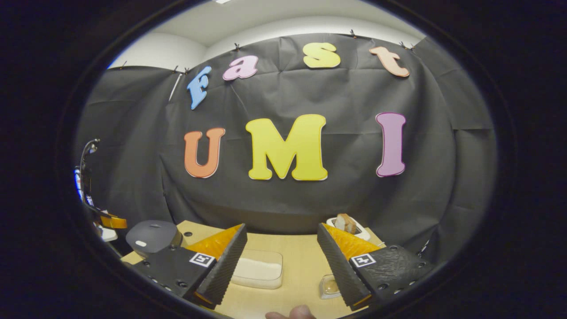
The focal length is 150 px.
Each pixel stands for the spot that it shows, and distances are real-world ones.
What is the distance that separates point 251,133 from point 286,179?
0.952 ft

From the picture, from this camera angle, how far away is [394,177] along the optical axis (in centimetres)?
51.1

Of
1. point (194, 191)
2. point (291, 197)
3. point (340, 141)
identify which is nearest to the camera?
point (340, 141)

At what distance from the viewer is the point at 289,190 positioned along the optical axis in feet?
2.094

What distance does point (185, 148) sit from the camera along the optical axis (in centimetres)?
77.8

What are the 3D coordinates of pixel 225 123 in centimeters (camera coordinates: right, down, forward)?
(-29.5, -30.0, 69.1)

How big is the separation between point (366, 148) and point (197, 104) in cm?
100.4

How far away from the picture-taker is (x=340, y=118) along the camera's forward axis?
0.532 meters

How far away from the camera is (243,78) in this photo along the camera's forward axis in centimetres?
61.3

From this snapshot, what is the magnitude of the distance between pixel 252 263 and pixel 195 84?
1268 millimetres

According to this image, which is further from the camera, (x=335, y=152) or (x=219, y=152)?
(x=219, y=152)

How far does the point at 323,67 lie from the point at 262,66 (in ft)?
1.052

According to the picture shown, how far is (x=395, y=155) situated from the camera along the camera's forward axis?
18.90 inches

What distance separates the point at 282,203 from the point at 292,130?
369 millimetres

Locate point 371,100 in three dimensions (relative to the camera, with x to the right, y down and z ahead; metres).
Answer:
(0.397, -0.364, 0.474)

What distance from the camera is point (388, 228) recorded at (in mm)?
572

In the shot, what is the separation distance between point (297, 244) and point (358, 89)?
0.882 meters

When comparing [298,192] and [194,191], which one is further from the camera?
[194,191]

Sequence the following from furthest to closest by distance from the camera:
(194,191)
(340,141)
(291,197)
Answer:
(194,191) → (291,197) → (340,141)

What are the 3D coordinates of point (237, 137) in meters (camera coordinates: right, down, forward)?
(-0.214, -0.203, 0.677)

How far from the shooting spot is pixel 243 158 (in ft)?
2.229

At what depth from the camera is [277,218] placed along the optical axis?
0.684 m
